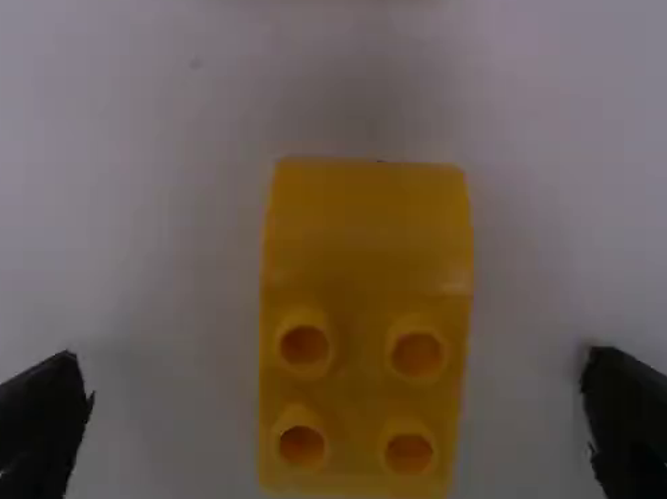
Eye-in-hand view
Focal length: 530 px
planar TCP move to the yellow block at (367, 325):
right by 0.4cm; up by 2.2cm
